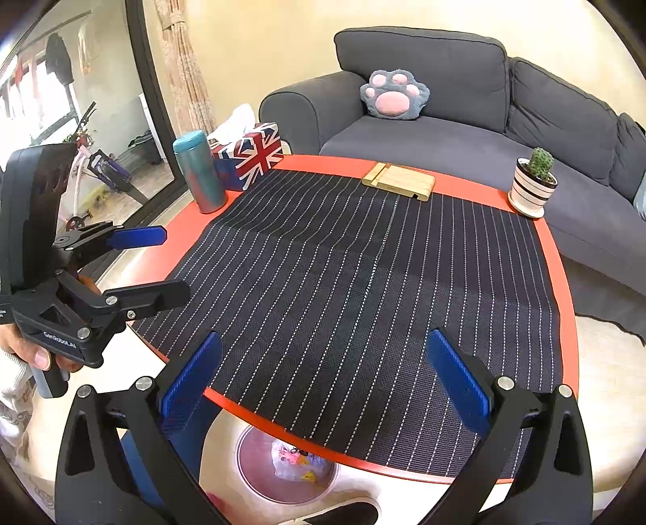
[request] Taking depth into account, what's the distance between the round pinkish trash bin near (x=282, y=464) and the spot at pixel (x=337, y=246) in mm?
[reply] roughly 567 millimetres
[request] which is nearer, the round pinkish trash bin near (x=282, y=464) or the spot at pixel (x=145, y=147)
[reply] The round pinkish trash bin near (x=282, y=464) sits closer.
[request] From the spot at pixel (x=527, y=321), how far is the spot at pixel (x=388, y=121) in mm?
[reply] 863 millimetres
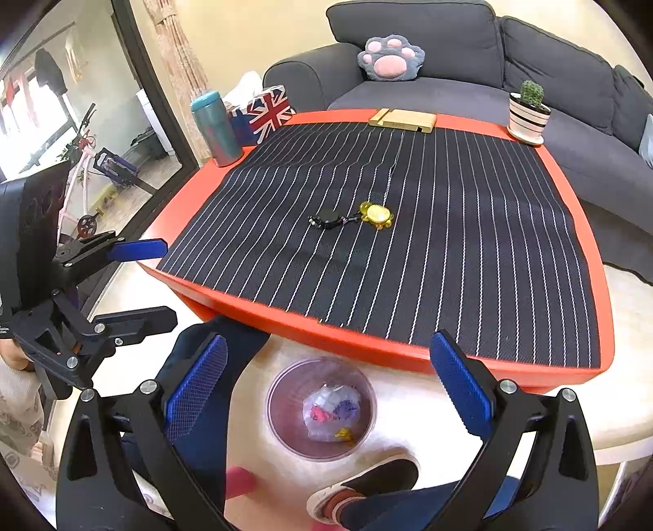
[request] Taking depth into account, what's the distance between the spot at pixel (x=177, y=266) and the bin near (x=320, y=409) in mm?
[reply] roughly 470 millimetres
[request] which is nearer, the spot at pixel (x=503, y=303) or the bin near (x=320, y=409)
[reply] The spot at pixel (x=503, y=303) sits closer.
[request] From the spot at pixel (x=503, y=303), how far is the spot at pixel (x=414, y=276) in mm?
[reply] 94 millimetres
